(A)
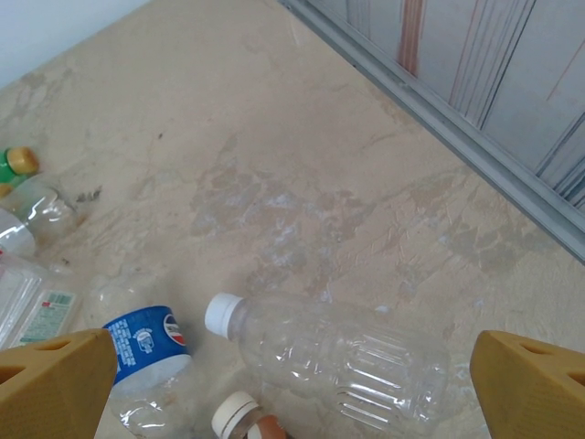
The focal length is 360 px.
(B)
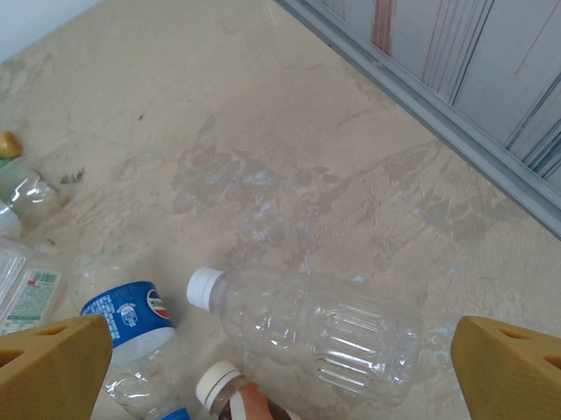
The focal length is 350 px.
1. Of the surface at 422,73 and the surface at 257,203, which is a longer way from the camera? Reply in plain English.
Out of the surface at 422,73 and the surface at 257,203, the one further from the camera is the surface at 422,73.
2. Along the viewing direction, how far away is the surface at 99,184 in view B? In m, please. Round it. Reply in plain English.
The distance between the lens and the surface at 99,184 in view B is 0.37 m.
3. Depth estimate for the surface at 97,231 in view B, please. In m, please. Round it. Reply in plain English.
The estimated depth of the surface at 97,231 in view B from the camera is 0.34 m.
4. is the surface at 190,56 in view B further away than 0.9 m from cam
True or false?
False.
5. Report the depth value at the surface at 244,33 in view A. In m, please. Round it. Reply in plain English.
The surface at 244,33 in view A sits 0.45 m from the camera.
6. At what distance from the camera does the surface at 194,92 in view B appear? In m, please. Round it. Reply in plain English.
The surface at 194,92 in view B has a depth from the camera of 0.39 m.
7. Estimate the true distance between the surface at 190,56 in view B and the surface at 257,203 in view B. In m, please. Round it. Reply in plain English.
In the real scene, the surface at 190,56 in view B and the surface at 257,203 in view B are separated by 0.22 m, point to point.
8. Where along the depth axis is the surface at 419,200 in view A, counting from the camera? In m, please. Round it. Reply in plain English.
From the lens, the surface at 419,200 in view A is about 0.31 m away.
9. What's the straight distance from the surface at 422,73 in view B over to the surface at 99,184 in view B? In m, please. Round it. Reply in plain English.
The 3D distance between the surface at 422,73 in view B and the surface at 99,184 in view B comes to 0.38 m.
